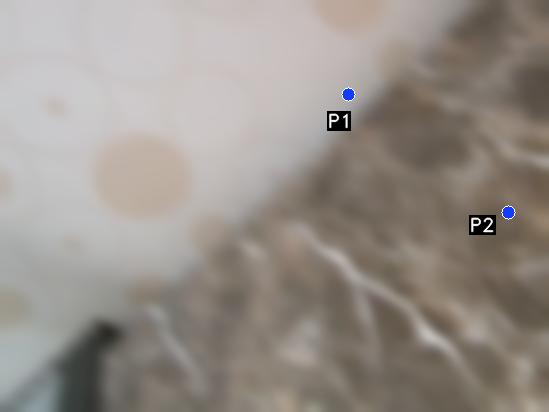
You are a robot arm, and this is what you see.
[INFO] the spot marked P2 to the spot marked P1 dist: 35.4 centimeters
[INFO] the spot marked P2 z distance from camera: 35.0 centimeters
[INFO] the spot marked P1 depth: 66.3 centimeters
